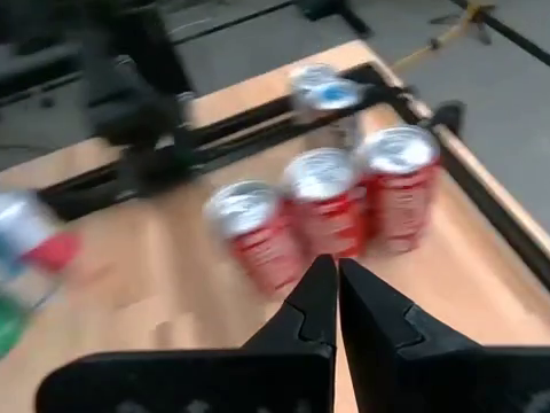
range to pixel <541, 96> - 157.6 cm
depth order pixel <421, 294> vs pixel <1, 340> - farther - Pixel <1, 340>
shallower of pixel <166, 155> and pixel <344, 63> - Pixel <166, 155>
